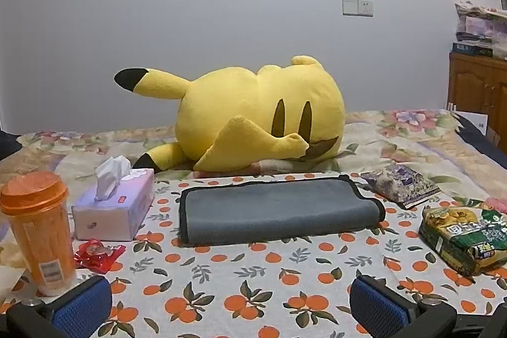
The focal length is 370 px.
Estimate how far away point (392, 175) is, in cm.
62.8
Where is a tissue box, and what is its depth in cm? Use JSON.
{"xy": [115, 210], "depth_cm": 49.7}
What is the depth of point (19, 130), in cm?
180.2
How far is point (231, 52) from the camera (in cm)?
173.4
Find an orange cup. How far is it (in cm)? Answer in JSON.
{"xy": [38, 232], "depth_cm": 35.9}
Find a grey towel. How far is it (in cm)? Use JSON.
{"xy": [275, 212], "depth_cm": 55.1}
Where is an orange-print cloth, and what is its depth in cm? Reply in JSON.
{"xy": [245, 292], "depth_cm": 40.8}
